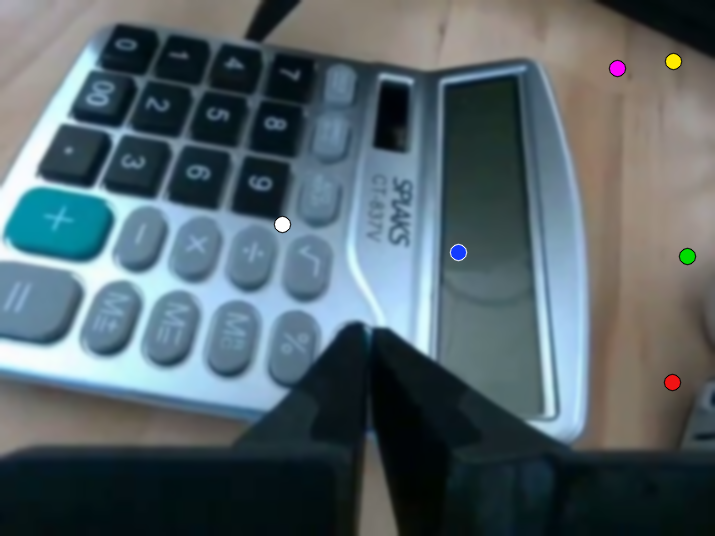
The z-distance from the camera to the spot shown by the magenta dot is 248mm.
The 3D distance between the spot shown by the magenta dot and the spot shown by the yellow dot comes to 44mm.
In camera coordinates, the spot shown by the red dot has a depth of 170mm.
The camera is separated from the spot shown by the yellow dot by 267mm.
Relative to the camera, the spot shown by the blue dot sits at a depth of 131mm.
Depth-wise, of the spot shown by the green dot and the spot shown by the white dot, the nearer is the spot shown by the white dot.
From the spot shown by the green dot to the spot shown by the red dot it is 59mm.
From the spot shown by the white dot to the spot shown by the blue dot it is 47mm.
